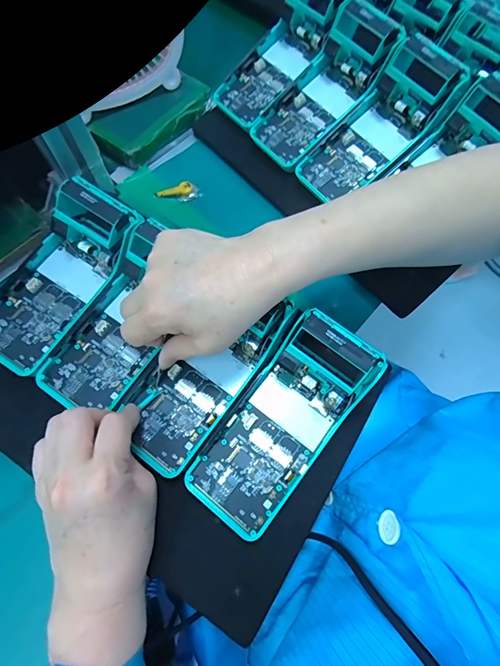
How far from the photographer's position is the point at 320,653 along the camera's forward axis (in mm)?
201

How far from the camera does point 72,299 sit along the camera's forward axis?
0.35 meters

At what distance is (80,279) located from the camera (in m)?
0.35

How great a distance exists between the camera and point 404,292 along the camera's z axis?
355 mm

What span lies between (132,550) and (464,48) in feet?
1.93

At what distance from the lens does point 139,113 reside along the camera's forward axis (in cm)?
45.6

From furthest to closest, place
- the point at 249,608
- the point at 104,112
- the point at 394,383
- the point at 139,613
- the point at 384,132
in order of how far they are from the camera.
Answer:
1. the point at 394,383
2. the point at 104,112
3. the point at 384,132
4. the point at 249,608
5. the point at 139,613

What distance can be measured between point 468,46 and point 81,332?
0.52 meters

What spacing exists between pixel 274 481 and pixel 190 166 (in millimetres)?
375

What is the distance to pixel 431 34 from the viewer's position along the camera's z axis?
1.381 ft

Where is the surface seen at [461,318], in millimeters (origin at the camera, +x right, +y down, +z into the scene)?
(607, -42, 1045)

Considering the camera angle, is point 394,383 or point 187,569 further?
point 394,383

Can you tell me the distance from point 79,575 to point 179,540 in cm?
7.4

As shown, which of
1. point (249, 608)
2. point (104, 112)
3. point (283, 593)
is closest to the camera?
point (249, 608)

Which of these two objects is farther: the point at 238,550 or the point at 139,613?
the point at 238,550

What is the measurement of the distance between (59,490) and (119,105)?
44.1 cm

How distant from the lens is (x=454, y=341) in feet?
3.54

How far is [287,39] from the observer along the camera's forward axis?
447 mm

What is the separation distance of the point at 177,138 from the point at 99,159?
5.36 inches

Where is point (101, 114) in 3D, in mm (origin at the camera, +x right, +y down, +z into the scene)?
(-180, -265, 443)

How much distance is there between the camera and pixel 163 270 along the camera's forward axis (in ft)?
0.82

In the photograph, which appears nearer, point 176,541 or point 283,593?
point 176,541

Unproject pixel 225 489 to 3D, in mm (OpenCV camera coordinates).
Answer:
(-19, 122, 288)
